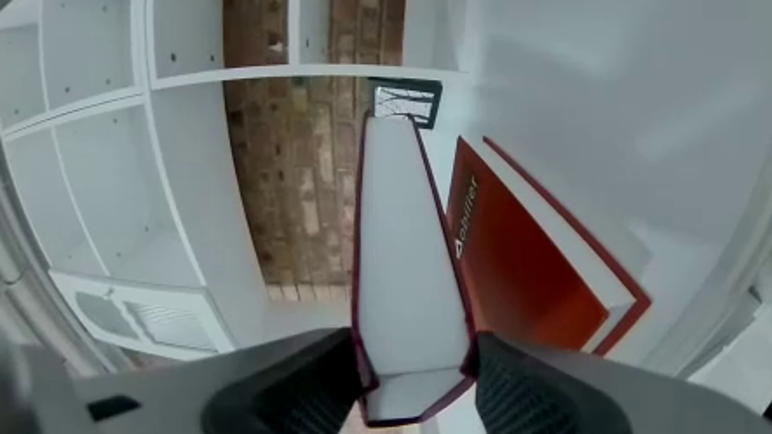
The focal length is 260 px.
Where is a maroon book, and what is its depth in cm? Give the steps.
Location: (410, 230)
Edges: (352, 274), (455, 263)
Span in the image = sqrt((455 - 352)^2 + (274 - 263)^2) = 104 px
True span: about 4.3 cm
Depth = focal length * true span / span in the image = 260 * 4.3 / 104 = 10.8 cm
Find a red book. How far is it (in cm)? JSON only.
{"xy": [537, 257], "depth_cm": 15.2}
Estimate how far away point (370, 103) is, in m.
0.55
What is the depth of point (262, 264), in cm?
81.9
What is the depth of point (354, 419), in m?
1.51
